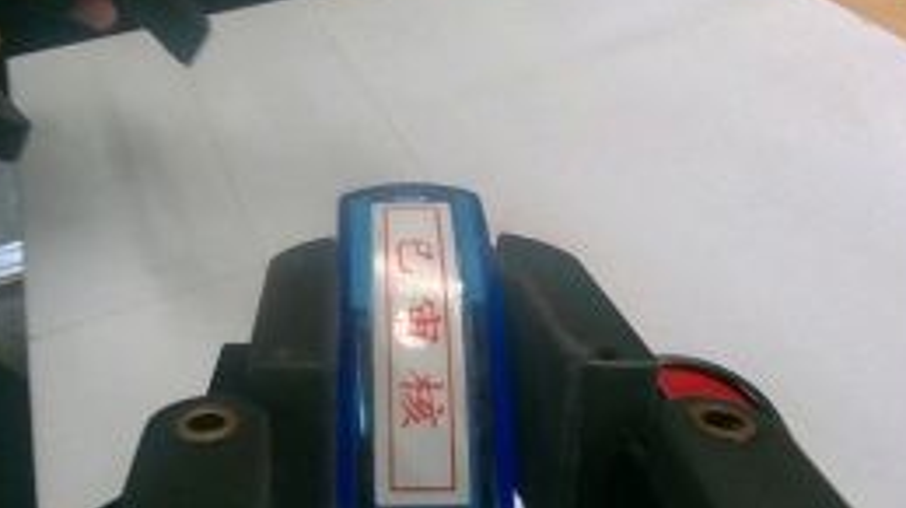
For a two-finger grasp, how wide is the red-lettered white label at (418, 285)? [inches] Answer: 0.4 inches.
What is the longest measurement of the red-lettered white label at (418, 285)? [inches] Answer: 1.4 inches.
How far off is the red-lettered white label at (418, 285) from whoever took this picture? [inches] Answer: 3.6 inches.
